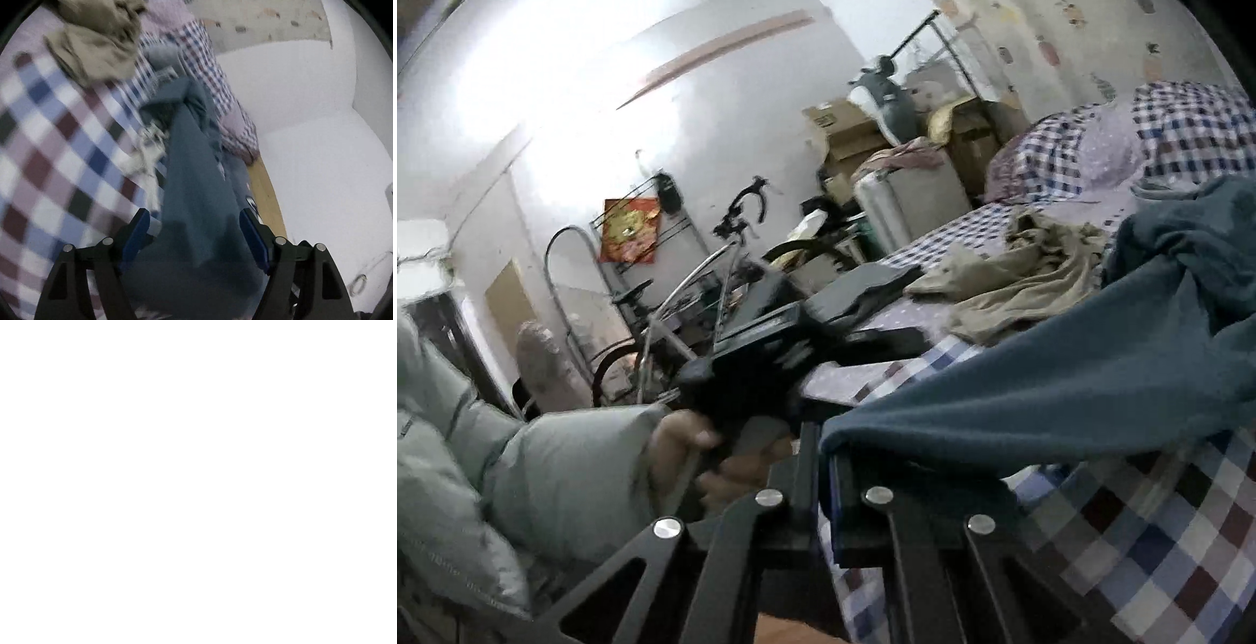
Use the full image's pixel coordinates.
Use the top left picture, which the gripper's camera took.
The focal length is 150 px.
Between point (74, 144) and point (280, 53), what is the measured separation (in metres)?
1.62

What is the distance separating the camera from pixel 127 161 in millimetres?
165

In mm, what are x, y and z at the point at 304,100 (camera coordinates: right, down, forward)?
(1308, -830, 1279)

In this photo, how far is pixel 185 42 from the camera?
1.822ft

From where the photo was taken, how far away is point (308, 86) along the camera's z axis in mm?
1136

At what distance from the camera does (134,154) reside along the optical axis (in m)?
0.18

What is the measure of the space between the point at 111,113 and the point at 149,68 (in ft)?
0.98

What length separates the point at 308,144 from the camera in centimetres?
135.3

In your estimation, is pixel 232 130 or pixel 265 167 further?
pixel 265 167

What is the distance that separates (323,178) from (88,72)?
1700 millimetres

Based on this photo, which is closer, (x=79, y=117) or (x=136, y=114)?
(x=79, y=117)

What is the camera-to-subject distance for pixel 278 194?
1221 millimetres

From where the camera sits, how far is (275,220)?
1.08 meters

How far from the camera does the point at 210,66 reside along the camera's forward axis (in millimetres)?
715

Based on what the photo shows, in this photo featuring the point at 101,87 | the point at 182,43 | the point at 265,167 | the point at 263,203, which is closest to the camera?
the point at 101,87

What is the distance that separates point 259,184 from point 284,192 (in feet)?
0.85

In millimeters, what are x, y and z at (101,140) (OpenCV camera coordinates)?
(-95, -30, 134)
